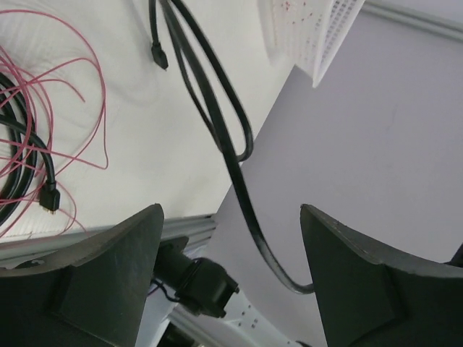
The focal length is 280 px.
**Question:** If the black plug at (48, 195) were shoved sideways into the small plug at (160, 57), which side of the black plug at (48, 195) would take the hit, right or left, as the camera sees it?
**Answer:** Right.

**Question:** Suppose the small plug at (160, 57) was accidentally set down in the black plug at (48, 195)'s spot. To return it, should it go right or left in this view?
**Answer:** Right.

